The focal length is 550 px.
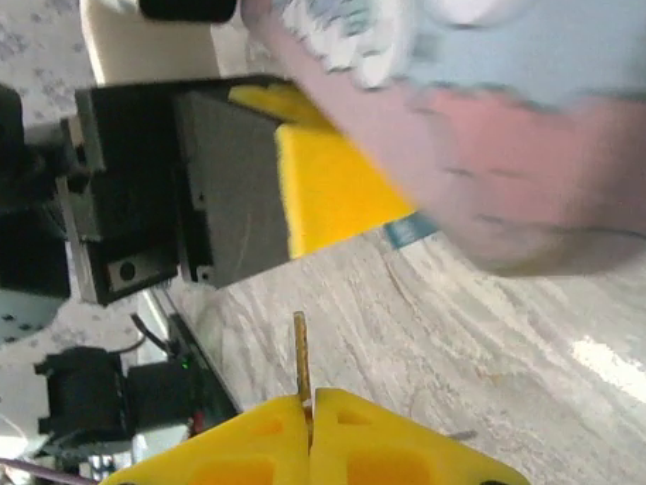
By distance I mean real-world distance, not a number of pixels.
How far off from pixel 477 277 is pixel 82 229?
13.7 centimetres

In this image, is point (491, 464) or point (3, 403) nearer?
point (491, 464)

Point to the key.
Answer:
(300, 355)

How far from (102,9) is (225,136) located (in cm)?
6.2

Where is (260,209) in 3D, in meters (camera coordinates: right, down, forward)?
(-0.017, -0.009, 0.148)

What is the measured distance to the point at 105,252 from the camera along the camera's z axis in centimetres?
16.6

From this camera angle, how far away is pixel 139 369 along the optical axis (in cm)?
50.7

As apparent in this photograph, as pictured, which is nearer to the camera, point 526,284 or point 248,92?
point 248,92

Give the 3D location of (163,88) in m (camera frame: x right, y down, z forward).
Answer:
(-0.049, -0.048, 0.166)

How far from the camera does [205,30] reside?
187 mm

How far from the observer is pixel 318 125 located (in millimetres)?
141

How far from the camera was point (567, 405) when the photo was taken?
0.178 meters

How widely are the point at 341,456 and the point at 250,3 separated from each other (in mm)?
146

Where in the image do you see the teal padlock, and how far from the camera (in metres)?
[410,228], 0.152 metres

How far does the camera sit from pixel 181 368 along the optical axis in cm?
51.6

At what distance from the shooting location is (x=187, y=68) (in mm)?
185

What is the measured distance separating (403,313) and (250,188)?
0.123 meters

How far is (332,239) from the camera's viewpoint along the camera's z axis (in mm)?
144

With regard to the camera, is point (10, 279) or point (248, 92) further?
point (10, 279)
